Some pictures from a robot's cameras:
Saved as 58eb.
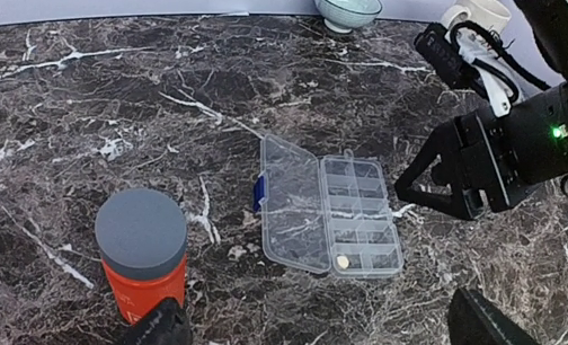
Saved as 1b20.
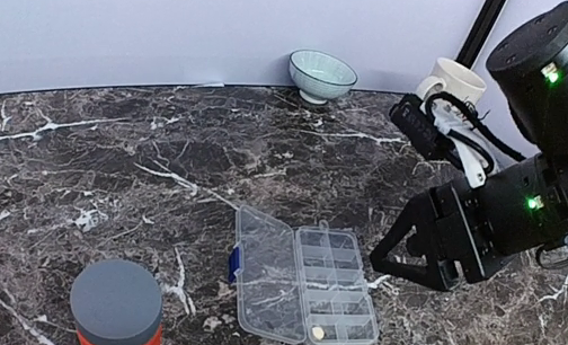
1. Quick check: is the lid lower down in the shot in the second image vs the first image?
Yes.
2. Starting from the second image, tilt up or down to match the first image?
Down.
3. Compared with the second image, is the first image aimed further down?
Yes.
